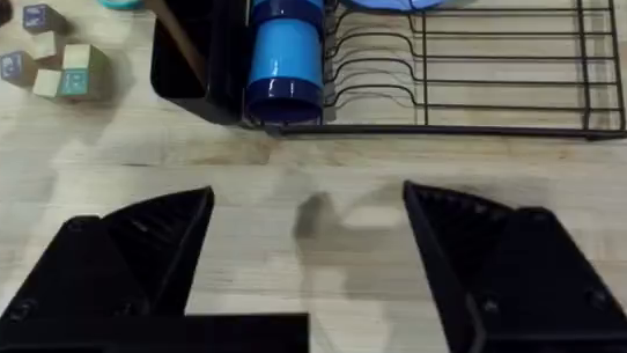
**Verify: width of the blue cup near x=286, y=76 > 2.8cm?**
Yes

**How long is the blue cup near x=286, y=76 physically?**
About 10.5cm

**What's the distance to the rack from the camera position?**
About 45.5cm

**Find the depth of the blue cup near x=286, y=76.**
About 37.7cm

